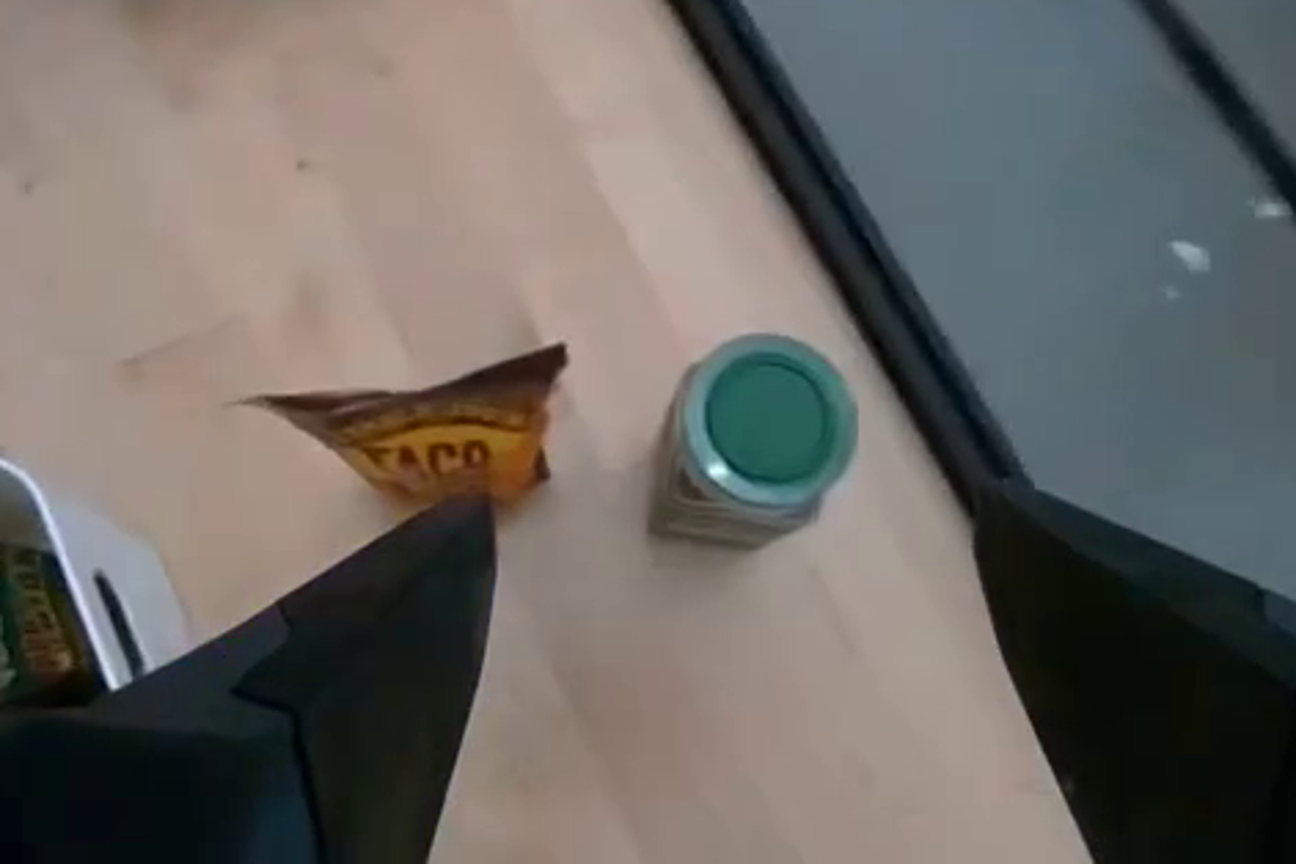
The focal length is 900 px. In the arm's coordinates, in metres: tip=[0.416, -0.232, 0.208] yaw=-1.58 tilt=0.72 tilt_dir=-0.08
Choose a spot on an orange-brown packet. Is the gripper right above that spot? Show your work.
Orange-brown packet: at (433, 441)
Going straight down, the gripper lands at: (635, 643)
Error right in the picture ≈ -0.057 m
Error up in the picture ≈ 0.043 m
Picture right, in the arm's axes = (cos(yaw), sin(yaw)) = (cos(-1.58), sin(-1.58)) = (-0.009, -1.000)
Picture up, in the arm's axes = (-sin(yaw), cos(yaw)) = (1.000, -0.009)
Move = error right × picture right + error up × picture up = -0.057 × (-0.009, -1.000) + 0.043 × (1.000, -0.009) = (0.044, 0.057) m
Goal = tip + move = (0.416, -0.232) + (0.044, 0.057) = (0.460, -0.175) m
Length of the move = √(0.044² + 0.057²) = 0.072 m
Lined up (within 0.02 m)? 0.072 ≥ 0.02, so no
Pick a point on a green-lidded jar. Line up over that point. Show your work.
Green-lidded jar: at (755, 438)
Going straight down, the gripper lands at: (635, 643)
Error right in the picture ≈ 0.023 m
Error up in the picture ≈ 0.042 m
Picture right, in the arm's axes = (cos(yaw), sin(yaw)) = (cos(-1.58), sin(-1.58)) = (-0.009, -1.000)
Picture up, in the arm's axes = (-sin(yaw), cos(yaw)) = (1.000, -0.009)
Move = error right × picture right + error up × picture up = 0.023 × (-0.009, -1.000) + 0.042 × (1.000, -0.009) = (0.042, -0.023) m
Goal = tip + move = (0.416, -0.232) + (0.042, -0.023) = (0.458, -0.255) m
Length of the move = √(0.042² + (-0.023)²) = 0.048 m
Lined up to begin with (within 0.02 m)? 0.048 ≥ 0.02, so no
